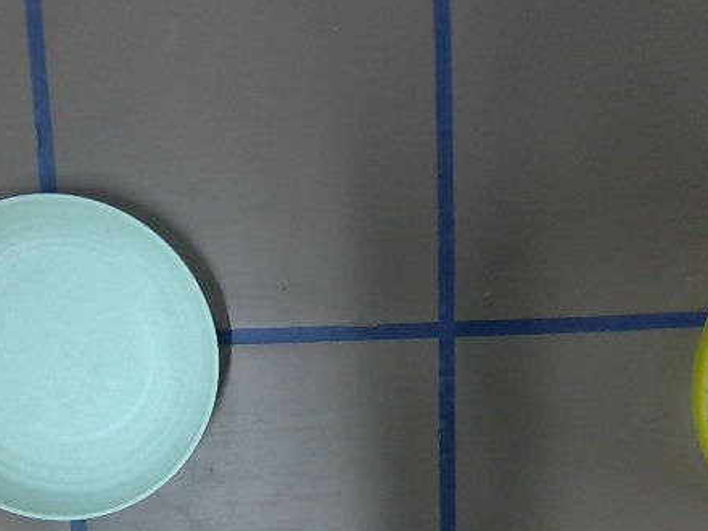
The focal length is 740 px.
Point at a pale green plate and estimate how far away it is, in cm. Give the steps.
Pixel: (57, 353)
Endpoints: (54, 195), (54, 518)
Span in pixels = 518 − 195 = 323 px
Real span ≈ 20.0 cm
Depth = focal length × real span ÷ span in pixels = 740 × 20.0 ÷ 323 = 45.8 cm
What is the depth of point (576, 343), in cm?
46.6
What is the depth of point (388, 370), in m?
0.47
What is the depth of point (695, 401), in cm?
46.3
